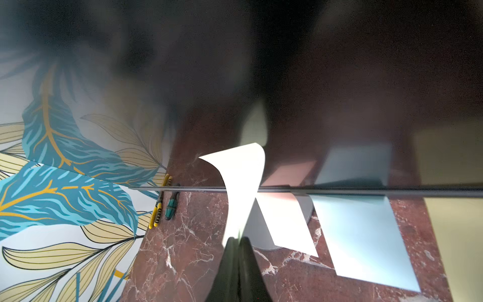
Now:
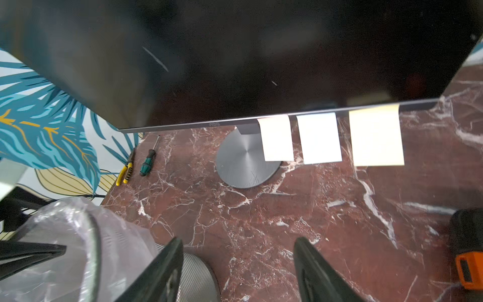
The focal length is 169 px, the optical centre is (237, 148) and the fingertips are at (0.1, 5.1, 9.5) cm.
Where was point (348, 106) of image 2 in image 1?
[421, 186]
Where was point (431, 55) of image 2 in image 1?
out of view
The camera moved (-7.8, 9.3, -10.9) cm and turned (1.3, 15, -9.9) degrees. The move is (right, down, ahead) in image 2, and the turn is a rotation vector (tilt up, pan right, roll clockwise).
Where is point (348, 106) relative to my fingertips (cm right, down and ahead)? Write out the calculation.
Same point in image 1: (421, 186)
Lens distortion: small
Corrected for the turn = (421, 186) rotated by (-1.3, -15, 9.9) degrees = (338, 204)
Parallax in y = 204 - 106 = 98 px
Pixels from centre = 204 - 148 = 56 px
Depth = (focal length * move down - pixels from centre * move ahead) / parallax = (169 * 9.3 - 56 * (-10.9)) / 98 = (1571.7 - (-610.4)) / 98 = 2182.1 / 98 = 22.3 cm
Right of the camera: about 14.7 cm
Down from the camera: about -5.1 cm
Offset = (right, down, depth) - fingertips = (14.7, -5.1, 22.3) - (0.1, 5.1, 9.5) = (14.6, -10.2, 12.8) cm
Between the fingers? no
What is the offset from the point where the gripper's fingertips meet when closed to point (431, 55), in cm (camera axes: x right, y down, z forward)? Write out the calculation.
Same point in image 1: out of view, so can't triangulate
Estimated depth: about 16.0 cm
Right of the camera: about 18.4 cm
Down from the camera: about -8.2 cm
Offset = (right, down, depth) - fingertips = (18.4, -8.2, 16.0) - (0.1, 5.1, 9.5) = (18.3, -13.3, 6.5) cm
Between the fingers? no
